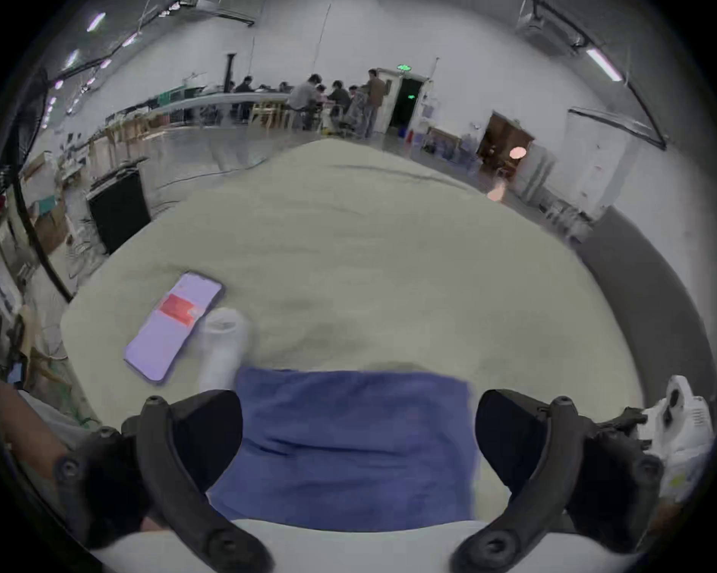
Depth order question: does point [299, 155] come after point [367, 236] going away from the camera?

yep

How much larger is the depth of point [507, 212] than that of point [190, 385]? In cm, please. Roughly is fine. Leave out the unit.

80

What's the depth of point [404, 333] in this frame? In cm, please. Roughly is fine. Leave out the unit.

30

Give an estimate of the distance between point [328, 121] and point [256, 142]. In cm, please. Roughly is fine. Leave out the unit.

170

